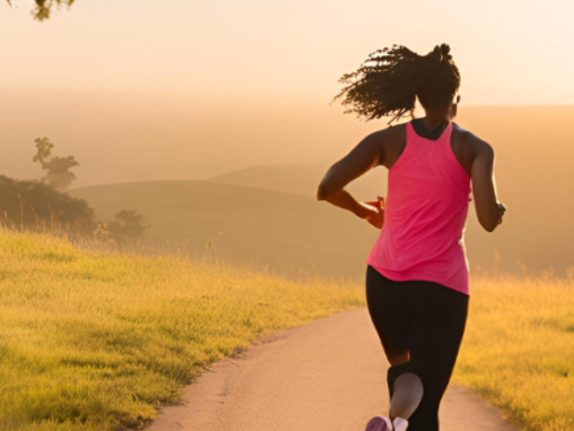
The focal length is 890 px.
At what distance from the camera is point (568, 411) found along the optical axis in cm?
760

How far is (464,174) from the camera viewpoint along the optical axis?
433cm

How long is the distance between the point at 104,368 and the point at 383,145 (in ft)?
14.7

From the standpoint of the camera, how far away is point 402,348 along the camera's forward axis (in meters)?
4.63

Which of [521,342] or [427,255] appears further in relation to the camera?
[521,342]

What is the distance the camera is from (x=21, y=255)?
50.5 feet

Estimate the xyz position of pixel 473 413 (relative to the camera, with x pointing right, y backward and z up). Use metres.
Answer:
(1.69, -8.18, -1.80)

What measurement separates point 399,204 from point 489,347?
6.92 m

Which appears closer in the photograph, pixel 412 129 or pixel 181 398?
pixel 412 129

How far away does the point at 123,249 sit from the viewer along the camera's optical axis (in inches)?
717

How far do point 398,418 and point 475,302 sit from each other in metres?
11.0

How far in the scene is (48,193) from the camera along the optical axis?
2104 inches

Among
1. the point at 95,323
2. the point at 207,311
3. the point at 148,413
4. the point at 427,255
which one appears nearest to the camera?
the point at 427,255

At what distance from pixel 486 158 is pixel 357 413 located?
4.12 metres

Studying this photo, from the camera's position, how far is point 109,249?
697 inches

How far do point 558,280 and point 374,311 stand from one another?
14819mm

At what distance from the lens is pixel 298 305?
1474 cm

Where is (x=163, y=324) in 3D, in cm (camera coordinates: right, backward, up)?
(-145, -1038, -129)

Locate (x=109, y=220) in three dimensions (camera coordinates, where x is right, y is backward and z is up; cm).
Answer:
(-1294, -6442, -39)

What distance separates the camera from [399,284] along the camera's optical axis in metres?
4.47

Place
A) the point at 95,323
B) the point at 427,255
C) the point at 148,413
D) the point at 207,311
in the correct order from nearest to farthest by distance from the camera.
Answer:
the point at 427,255
the point at 148,413
the point at 95,323
the point at 207,311

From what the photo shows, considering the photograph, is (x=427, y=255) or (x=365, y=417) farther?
(x=365, y=417)

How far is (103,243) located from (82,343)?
10.6 meters
